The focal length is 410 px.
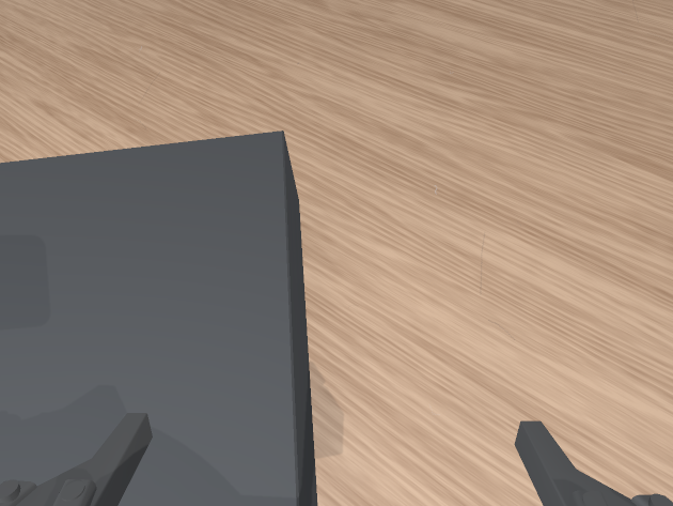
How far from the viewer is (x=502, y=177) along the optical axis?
26.3cm

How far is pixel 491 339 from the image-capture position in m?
0.212

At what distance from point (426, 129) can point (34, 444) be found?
0.882ft

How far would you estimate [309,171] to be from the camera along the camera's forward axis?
274 millimetres

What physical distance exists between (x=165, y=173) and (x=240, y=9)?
255 millimetres

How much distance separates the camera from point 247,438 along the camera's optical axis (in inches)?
5.45

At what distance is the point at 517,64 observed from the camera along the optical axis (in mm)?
314

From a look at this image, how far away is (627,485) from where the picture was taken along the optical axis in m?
0.178

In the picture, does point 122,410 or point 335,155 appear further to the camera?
point 335,155

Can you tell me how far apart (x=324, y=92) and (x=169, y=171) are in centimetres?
15.7

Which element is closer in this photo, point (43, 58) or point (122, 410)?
point (122, 410)

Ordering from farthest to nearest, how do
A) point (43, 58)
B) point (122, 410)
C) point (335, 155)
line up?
point (43, 58) → point (335, 155) → point (122, 410)

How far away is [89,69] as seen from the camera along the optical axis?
1.124 feet

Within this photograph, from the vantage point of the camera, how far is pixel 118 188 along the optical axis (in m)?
0.196

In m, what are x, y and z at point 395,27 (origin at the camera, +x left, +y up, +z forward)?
(-0.050, 0.191, 0.346)

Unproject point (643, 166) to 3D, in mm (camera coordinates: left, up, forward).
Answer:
(-194, 55, 261)

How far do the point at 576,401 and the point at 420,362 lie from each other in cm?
7.3

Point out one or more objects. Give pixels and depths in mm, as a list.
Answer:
- box (136,328): 160 mm
